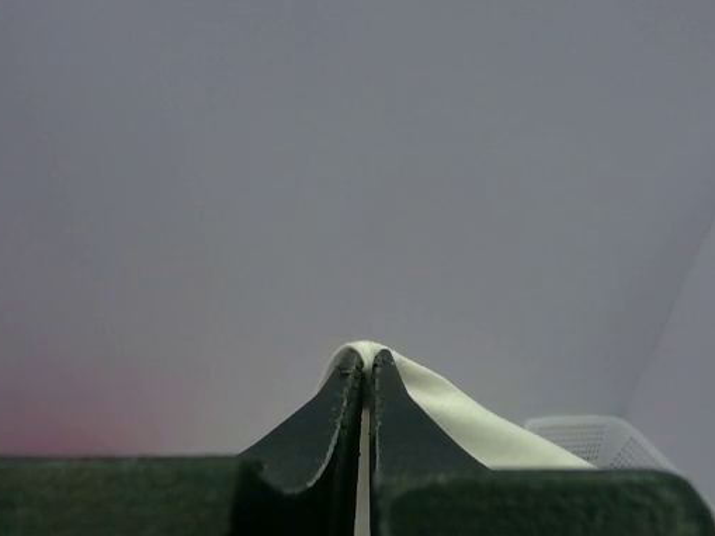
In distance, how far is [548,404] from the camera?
1.025m

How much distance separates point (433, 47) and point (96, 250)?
48.8 cm

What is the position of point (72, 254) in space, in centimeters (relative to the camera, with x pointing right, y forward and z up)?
(-34.4, 68.2, 1.5)

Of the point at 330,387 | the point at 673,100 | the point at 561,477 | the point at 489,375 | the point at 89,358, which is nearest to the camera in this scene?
the point at 561,477

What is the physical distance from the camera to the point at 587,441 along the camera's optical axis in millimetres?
1078

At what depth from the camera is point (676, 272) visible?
97.2cm

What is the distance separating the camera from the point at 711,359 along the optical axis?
3.055ft

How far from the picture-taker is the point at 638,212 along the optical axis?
2.918 feet

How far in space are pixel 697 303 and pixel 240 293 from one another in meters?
0.817

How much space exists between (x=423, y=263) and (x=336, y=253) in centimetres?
13.6

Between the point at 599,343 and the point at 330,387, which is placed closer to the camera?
the point at 330,387

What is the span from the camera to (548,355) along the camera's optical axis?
96.8 cm

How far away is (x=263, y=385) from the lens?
2.713 ft

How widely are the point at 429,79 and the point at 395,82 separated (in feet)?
0.152

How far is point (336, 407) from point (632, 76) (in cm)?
85.4

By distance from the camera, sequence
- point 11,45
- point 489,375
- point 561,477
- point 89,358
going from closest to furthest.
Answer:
point 561,477, point 11,45, point 89,358, point 489,375

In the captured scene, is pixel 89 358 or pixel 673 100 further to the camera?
pixel 673 100

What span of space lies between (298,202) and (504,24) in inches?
13.94

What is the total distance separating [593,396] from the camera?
1.053 meters

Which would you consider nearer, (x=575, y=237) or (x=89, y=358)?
(x=89, y=358)

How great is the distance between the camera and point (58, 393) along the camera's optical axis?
2.459ft

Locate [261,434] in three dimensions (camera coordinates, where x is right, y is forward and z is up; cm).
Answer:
(-15.0, 86.5, -26.3)

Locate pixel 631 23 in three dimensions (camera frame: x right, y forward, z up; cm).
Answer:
(38.4, 75.2, 34.4)
